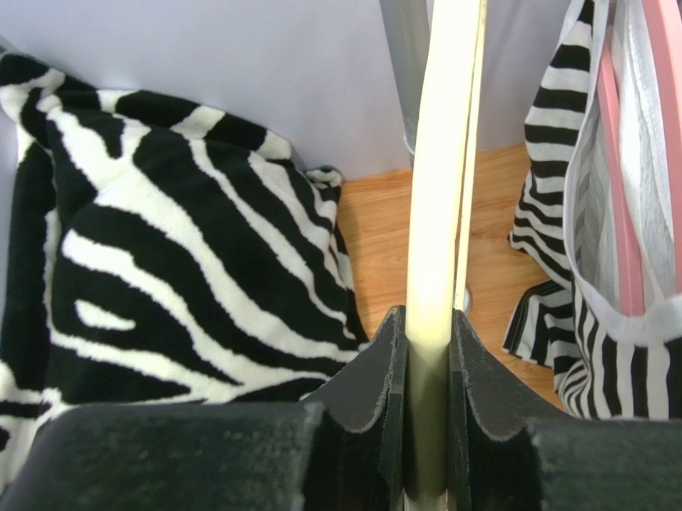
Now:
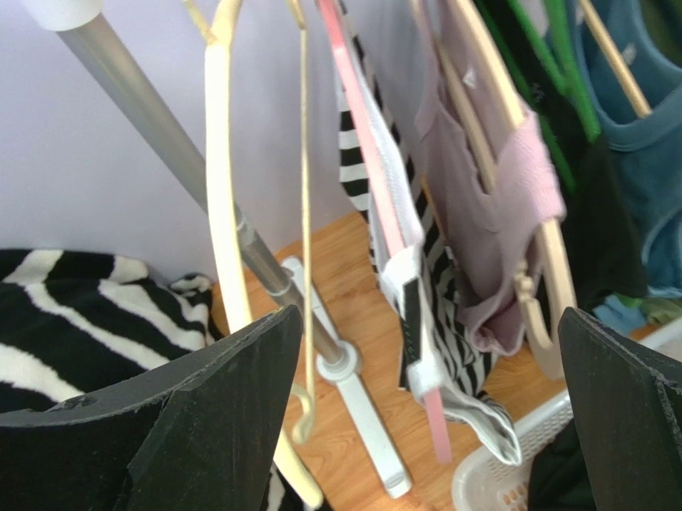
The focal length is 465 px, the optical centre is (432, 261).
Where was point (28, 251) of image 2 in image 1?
[196, 105]
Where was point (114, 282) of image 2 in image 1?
[261, 157]
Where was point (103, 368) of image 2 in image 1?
[241, 243]
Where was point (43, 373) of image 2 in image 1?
[191, 231]
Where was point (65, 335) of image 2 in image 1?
[214, 199]
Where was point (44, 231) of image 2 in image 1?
[213, 89]
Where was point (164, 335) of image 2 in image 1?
[296, 224]
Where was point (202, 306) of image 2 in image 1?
[332, 203]
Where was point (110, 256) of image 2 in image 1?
[263, 130]
